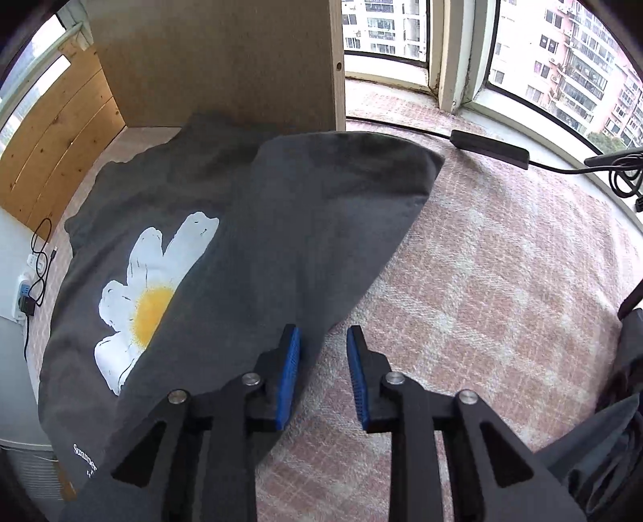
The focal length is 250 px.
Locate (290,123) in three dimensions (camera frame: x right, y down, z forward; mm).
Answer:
(-28, -126, 192)

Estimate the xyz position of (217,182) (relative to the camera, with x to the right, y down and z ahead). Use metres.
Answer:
(-0.095, -0.076, 0.203)

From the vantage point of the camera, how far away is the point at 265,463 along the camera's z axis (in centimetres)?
11.7

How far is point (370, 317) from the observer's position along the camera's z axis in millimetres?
143

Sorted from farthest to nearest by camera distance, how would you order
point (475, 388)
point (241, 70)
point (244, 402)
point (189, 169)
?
1. point (189, 169)
2. point (241, 70)
3. point (475, 388)
4. point (244, 402)

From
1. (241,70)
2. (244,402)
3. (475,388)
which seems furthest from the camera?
(241,70)

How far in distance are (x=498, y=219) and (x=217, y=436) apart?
0.202 metres

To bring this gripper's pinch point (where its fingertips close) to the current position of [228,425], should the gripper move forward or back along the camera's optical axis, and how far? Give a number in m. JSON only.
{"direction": "back", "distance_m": 0.073}

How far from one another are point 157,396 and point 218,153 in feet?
0.726

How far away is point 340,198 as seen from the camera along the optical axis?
0.157 m

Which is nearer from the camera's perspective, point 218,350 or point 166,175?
point 218,350

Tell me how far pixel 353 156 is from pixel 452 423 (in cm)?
16.4

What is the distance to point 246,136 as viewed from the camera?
0.691 ft

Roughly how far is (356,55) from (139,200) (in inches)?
13.18

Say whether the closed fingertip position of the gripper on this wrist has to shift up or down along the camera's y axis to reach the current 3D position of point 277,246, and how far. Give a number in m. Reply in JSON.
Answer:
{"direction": "up", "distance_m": 0.049}

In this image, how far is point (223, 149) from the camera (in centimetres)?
21.3

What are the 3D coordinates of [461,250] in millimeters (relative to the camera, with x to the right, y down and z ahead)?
(92, -10, 145)

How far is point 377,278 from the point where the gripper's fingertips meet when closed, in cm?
4.8

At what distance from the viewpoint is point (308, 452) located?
0.117 metres

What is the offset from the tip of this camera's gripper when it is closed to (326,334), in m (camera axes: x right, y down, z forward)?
(0.001, 0.002, 0.008)

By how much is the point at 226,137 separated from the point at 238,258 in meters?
0.147

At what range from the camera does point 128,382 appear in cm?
13.6

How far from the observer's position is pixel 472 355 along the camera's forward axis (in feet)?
0.396

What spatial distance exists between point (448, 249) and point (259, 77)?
19.5cm

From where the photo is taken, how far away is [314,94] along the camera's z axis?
156 millimetres

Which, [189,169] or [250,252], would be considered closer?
[250,252]
